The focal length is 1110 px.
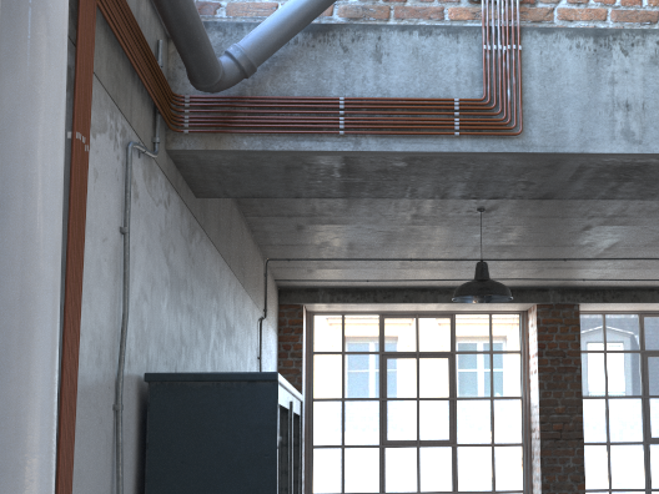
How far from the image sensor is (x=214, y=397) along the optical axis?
4795mm

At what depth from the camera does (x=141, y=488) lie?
4.94m

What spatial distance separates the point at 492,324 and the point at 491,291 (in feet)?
19.1

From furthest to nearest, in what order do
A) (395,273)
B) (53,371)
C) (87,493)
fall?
(395,273)
(87,493)
(53,371)

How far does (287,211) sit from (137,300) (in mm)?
4455

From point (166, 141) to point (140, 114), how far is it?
640mm

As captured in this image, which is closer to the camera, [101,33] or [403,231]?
[101,33]

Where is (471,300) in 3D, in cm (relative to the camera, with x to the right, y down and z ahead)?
(119, 44, 921)

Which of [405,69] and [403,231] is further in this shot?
[403,231]

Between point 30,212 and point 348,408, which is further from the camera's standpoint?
point 348,408

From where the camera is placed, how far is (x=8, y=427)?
2.38m

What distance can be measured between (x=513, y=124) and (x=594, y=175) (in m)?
0.73

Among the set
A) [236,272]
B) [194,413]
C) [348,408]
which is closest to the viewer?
[194,413]

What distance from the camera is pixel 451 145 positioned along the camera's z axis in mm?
5517

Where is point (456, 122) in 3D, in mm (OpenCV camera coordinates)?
(633, -620, 5499)

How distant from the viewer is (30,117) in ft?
8.20

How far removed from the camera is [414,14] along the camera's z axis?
18.9 ft

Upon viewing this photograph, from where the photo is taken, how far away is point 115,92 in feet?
14.5

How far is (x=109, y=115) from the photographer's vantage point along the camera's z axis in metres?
4.30

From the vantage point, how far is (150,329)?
515 centimetres

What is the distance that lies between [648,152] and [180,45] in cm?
238

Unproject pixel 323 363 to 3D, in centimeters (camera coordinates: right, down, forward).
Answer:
(-7, 152, 1444)

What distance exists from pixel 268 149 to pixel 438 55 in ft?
3.22
